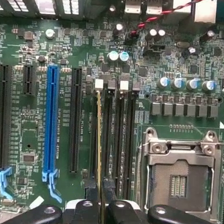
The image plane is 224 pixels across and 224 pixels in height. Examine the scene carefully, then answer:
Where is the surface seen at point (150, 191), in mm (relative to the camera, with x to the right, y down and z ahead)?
(34, 71, 211)

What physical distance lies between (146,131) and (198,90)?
2.39 inches

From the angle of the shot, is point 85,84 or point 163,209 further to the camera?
point 85,84

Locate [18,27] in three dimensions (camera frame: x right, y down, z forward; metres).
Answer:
(-0.082, -0.073, 0.192)

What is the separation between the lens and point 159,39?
0.207 m

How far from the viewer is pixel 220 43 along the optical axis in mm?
218

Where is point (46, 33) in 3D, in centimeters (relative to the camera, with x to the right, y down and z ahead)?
(-5.6, -6.8, 19.4)

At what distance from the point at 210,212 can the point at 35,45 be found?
0.217m

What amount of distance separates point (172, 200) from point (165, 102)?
8.9 cm

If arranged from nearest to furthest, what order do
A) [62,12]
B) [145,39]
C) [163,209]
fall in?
1. [163,209]
2. [62,12]
3. [145,39]

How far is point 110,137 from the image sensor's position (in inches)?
8.06

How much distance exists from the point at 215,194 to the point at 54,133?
156mm

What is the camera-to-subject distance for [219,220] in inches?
8.81

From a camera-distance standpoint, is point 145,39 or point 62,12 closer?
point 62,12

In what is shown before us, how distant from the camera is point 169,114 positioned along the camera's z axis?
0.683ft

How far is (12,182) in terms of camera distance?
0.197 m

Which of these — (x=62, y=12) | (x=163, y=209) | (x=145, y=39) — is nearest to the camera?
(x=163, y=209)

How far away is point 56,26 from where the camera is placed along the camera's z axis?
196mm

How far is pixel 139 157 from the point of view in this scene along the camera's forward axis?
0.209m

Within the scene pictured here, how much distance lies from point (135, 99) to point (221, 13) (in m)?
0.109

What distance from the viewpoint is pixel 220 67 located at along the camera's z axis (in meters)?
0.218
